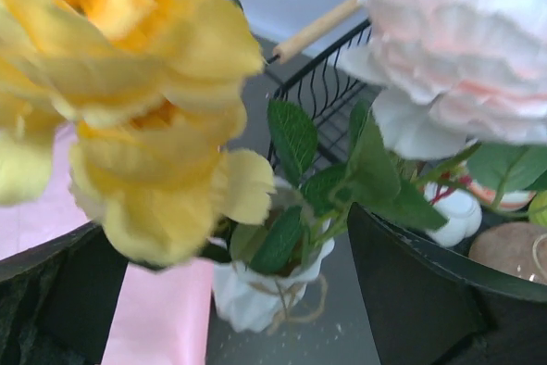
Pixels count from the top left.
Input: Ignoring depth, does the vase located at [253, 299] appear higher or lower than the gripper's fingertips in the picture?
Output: lower
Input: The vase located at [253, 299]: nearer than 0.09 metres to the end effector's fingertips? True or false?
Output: false
